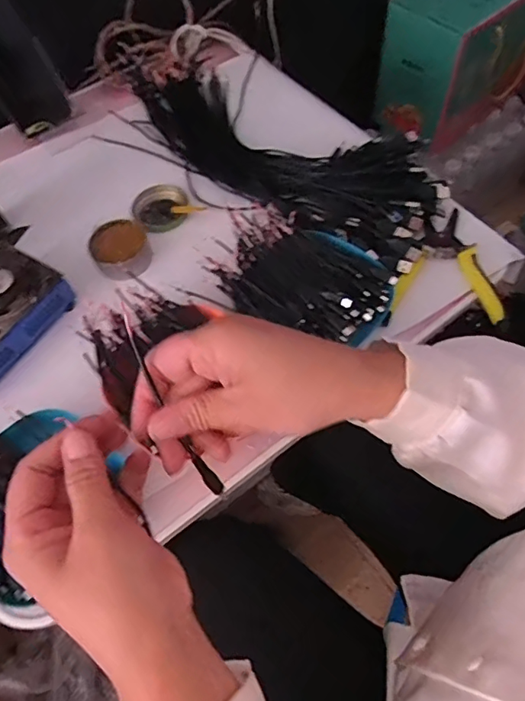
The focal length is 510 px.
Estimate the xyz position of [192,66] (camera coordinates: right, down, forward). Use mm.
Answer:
(-97, -394, 700)

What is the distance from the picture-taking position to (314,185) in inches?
21.69

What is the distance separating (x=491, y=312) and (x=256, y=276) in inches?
9.18

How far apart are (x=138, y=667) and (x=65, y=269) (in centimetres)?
44.2

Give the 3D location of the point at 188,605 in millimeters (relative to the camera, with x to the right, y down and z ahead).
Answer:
(-39, 134, 265)

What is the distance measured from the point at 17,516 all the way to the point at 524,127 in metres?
1.211

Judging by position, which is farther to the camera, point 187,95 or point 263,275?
point 187,95

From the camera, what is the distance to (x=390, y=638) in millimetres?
435

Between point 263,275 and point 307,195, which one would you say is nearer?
point 263,275

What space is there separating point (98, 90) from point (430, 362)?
62.4 centimetres

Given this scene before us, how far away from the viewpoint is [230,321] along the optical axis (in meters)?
0.273

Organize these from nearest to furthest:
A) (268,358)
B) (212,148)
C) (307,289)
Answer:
(268,358) → (307,289) → (212,148)

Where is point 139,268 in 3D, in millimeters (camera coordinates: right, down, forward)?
(-134, -89, 547)

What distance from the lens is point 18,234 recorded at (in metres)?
0.588

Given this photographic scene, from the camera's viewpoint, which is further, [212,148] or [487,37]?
[487,37]

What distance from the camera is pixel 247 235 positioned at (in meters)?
0.505

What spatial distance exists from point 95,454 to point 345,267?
318mm

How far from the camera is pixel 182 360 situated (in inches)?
10.78

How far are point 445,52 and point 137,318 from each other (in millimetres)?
727

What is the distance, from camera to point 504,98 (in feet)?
3.249

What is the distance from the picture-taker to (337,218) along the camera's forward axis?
53.7 cm

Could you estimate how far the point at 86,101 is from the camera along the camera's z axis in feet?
2.232

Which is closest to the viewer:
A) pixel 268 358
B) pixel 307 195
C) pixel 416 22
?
pixel 268 358
